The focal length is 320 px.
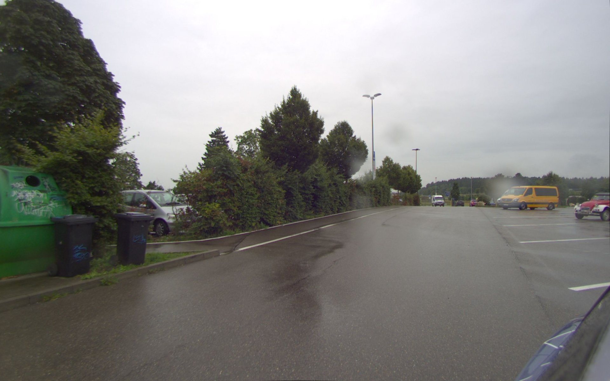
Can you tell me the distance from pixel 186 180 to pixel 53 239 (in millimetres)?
4674

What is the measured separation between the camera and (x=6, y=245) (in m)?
4.60

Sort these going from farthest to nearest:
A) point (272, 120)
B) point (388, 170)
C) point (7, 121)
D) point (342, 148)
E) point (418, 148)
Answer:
point (418, 148) > point (388, 170) > point (342, 148) > point (272, 120) > point (7, 121)

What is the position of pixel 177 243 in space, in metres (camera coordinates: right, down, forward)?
(-3.53, 1.57, 9.00)

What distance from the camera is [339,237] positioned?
9732 mm

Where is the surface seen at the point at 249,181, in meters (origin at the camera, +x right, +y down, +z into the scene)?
(-1.88, -0.20, 11.57)

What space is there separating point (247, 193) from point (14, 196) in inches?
279

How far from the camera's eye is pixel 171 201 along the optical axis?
9335 millimetres

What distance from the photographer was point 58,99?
8255 millimetres

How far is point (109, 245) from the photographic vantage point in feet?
20.7

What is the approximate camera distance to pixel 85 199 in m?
5.48

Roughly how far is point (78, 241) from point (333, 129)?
1985 centimetres

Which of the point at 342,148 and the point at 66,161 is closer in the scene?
the point at 66,161

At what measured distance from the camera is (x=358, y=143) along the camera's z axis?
22285 mm

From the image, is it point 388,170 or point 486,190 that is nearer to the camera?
point 388,170

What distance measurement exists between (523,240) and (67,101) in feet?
43.8

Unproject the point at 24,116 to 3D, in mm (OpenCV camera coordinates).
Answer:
(-7463, -1817, 8513)

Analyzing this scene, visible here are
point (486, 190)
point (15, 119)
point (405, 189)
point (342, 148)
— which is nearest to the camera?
point (15, 119)

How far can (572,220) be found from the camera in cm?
1604

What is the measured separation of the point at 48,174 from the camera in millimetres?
5235

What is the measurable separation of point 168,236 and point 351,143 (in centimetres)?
1486

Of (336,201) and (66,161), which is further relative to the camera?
(336,201)

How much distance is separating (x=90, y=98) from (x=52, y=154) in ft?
14.9
